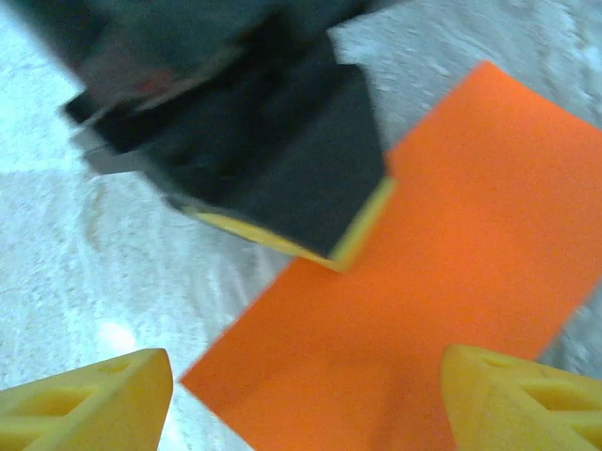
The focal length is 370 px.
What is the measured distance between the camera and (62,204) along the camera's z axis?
0.186 metres

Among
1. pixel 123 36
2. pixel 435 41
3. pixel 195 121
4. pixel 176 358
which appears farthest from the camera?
pixel 435 41

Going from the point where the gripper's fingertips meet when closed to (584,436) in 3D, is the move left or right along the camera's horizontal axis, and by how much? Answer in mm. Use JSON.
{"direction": "right", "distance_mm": 44}

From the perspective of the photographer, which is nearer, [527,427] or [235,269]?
[527,427]

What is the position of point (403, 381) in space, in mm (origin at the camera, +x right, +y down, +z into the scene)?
(40, 61, 142)

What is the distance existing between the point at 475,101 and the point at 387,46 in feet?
0.181

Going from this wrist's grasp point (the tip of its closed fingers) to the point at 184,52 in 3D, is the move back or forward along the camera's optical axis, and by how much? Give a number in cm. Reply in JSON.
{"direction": "back", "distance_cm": 4.2}

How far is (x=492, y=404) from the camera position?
0.230 ft

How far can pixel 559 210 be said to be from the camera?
0.518 ft

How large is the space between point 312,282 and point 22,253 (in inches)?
5.72

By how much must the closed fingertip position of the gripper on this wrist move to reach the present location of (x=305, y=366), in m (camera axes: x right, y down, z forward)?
(0.000, 0.021, 0.053)

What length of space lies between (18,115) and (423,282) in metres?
0.234

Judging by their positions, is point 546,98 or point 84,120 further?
point 546,98

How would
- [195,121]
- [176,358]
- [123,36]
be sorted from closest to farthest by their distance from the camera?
[123,36] < [195,121] < [176,358]

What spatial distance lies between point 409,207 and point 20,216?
0.193 metres

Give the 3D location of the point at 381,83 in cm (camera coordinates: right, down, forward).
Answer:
(4.1, -7.3, 18.8)

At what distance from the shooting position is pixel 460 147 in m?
0.170

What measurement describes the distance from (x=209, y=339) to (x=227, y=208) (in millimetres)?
95

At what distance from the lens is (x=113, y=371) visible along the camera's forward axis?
0.078 metres

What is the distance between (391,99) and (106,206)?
0.153m

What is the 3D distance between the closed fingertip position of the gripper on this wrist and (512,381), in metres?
0.046

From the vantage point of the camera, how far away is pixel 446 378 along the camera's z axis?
9.1 centimetres

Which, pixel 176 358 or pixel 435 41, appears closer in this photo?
pixel 176 358

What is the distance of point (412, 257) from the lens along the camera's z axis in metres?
0.156

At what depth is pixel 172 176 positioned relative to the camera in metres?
0.080

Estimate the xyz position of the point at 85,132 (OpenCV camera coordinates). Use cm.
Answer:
(-5.9, -2.6, 9.9)

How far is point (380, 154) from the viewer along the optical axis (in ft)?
0.368
